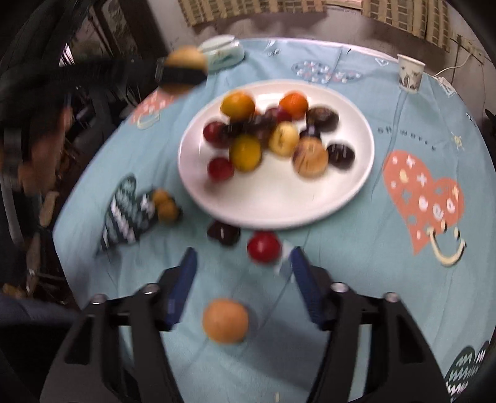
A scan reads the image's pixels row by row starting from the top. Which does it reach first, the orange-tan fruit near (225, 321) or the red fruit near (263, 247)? the red fruit
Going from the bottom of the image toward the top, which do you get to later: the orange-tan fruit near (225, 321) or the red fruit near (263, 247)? the red fruit
